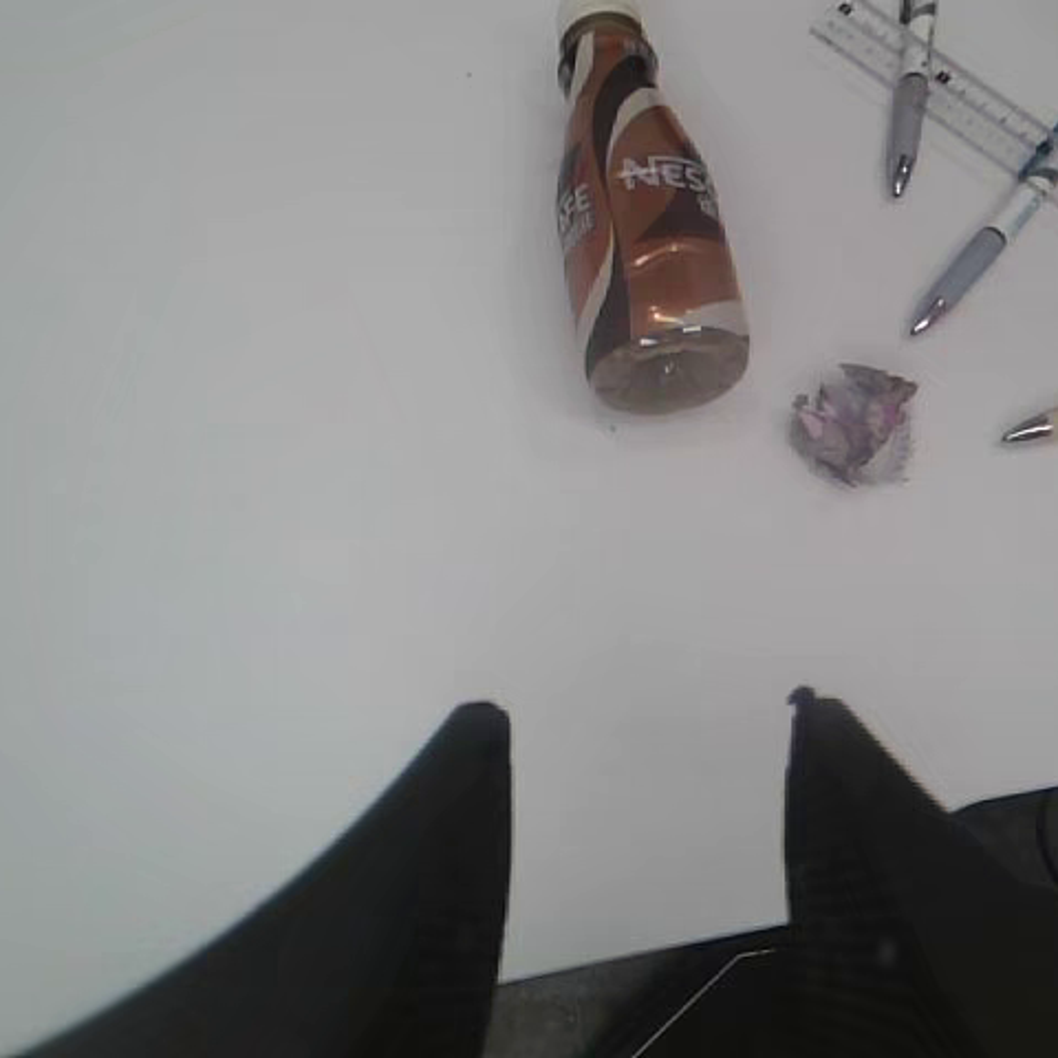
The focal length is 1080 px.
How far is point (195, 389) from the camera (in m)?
0.380
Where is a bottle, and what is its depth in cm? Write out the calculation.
Pixel: (653, 285)
Opposite edges: (557, 218), (713, 187)
Size in the image = √((713 − 557)² + (218 − 187)²) = 159 px
Actual size ≈ 5.4 cm
Depth = focal length × actual size / size in the image = 1080 × 5.4 / 159 = 36.7 cm
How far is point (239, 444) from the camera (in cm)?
37.5
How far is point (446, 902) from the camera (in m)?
0.086
